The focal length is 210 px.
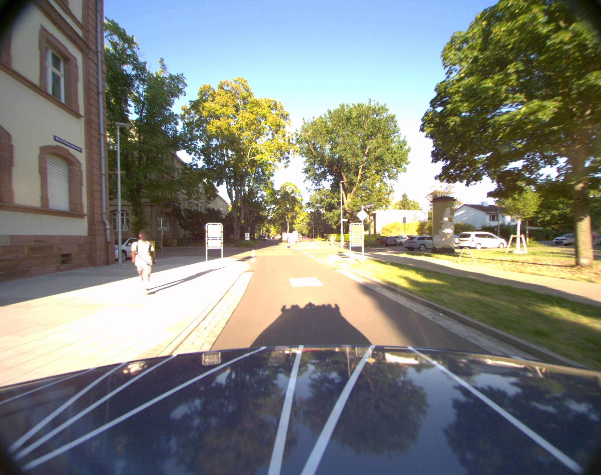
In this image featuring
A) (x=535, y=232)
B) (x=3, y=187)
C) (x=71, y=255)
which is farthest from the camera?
(x=535, y=232)

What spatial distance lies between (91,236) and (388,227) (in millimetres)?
35111

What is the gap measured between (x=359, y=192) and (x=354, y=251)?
656 inches

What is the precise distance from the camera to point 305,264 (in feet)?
43.0

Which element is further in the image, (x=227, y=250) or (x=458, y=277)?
(x=227, y=250)

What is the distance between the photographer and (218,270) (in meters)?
10.7

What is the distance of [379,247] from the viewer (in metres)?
27.9

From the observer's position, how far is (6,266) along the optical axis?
6597mm

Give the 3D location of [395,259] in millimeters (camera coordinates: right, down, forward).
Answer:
(5976, 1252, 13389)

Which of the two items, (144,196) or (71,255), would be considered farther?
(144,196)

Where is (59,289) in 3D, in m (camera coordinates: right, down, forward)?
(-7.34, 1.51, 6.39)

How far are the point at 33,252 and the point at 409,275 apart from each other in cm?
1368

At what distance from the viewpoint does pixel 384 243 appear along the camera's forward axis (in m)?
29.5

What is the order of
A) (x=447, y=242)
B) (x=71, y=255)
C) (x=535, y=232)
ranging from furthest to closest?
(x=535, y=232) > (x=447, y=242) > (x=71, y=255)

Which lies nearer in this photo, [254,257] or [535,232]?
[254,257]

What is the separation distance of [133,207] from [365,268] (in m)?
32.3

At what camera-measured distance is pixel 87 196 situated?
9646 mm

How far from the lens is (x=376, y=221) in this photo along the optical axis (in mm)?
40726

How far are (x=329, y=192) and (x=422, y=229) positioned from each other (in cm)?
1753

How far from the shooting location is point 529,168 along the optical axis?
32.2 feet

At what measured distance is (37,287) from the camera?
6.59 m

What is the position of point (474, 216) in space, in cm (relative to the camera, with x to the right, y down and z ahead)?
(3765, -503, 4584)

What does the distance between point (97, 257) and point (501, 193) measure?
748 inches
